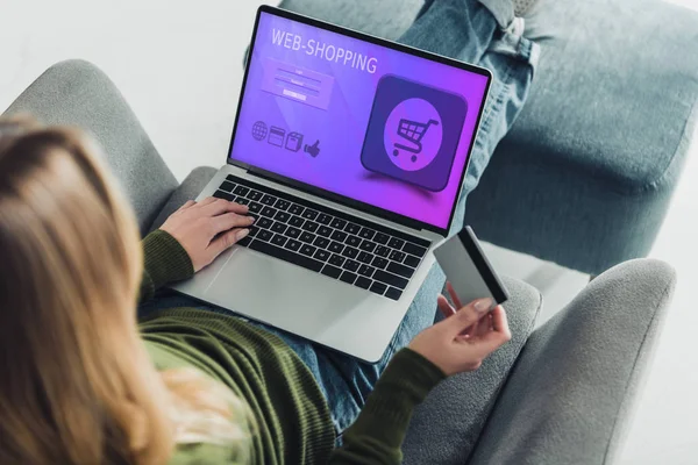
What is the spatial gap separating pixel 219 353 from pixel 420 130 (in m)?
0.46

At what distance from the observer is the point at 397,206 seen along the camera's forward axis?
124 centimetres

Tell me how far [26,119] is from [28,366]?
0.21m

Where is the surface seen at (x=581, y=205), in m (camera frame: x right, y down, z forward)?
(0.44, -0.05, 1.54)

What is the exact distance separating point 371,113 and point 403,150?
0.24 feet

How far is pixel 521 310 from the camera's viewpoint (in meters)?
1.26

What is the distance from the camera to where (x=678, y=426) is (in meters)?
1.66

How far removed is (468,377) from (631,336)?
308 mm

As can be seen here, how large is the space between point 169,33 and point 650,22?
1.36 m

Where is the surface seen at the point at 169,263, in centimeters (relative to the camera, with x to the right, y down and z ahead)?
(-25, 4, 114)

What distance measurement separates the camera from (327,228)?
1.25 metres

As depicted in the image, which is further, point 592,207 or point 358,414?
point 592,207

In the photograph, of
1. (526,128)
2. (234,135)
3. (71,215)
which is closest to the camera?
(71,215)

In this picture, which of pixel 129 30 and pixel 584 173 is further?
pixel 129 30

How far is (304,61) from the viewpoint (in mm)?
1215

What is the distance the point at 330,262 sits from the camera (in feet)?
3.96

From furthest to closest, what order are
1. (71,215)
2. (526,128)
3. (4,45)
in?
(4,45), (526,128), (71,215)

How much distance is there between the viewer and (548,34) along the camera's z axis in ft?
5.38

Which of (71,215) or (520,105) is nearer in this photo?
(71,215)

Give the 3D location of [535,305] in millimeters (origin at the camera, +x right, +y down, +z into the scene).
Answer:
(292, 114, 1282)

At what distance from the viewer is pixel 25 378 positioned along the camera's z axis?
2.14 feet

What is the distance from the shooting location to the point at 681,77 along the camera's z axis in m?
1.56

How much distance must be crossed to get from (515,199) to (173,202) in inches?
26.2
